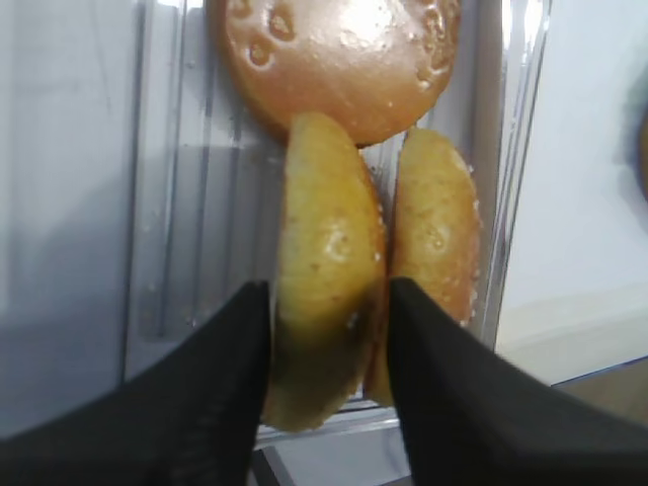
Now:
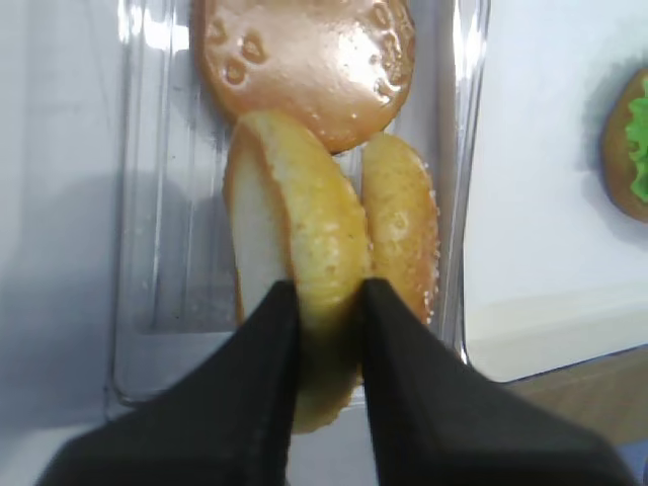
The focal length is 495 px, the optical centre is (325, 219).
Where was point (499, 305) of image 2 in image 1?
[526, 306]
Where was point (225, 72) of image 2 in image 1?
[248, 51]
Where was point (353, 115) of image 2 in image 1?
[389, 104]
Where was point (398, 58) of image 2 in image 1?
[441, 38]
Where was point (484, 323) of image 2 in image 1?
[510, 326]
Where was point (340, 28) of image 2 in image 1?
[379, 3]
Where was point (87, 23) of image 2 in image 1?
out of view
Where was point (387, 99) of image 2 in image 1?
[426, 85]
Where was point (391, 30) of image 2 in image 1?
[434, 6]
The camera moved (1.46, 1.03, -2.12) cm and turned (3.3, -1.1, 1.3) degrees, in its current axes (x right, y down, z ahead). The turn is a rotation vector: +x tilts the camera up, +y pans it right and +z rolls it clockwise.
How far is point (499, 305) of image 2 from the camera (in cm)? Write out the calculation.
In image 1: (526, 306)
Lens distortion: small
Without the rotation = (526, 306) rotated by (-3.3, 1.1, -1.3) degrees = (542, 332)
Disparity in x = 542 - 499 = 43 px
Pixels from centre = 542 - 325 = 217 px
Depth = (focal length × move right - pixels from centre × move ahead) / disparity = (495 × 1.46 - 217 × (-2.12)) / 43 = (722.7 - (-460.04)) / 43 = 1182.74 / 43 = 27.5 cm
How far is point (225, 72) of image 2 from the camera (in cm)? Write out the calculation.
In image 1: (248, 51)
Lens distortion: small
Without the rotation = (248, 51) rotated by (-3.3, 1.1, -1.3) degrees = (256, 84)
Disparity in x = 256 - 225 = 31 px
Pixels from centre = 256 - 325 = -69 px
Depth = (focal length × move right - pixels from centre × move ahead) / disparity = (495 × 1.46 - (-69) × (-2.12)) / 31 = (722.7 - 146.28) / 31 = 576.42 / 31 = 18.6 cm
